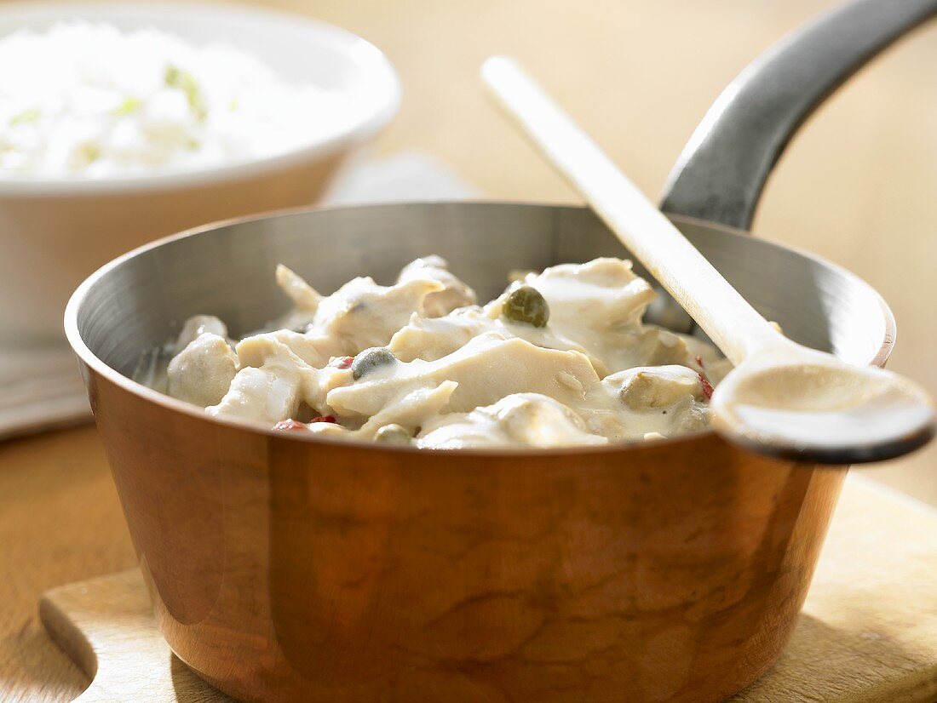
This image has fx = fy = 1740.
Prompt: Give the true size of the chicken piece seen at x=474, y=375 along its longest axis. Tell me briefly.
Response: My estimate is 0.059 meters.

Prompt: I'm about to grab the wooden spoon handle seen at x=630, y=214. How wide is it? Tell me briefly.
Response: It measures about 0.012 meters.

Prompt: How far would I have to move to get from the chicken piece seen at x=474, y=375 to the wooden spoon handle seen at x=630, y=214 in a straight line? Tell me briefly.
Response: Best guess: 0.080 meters.

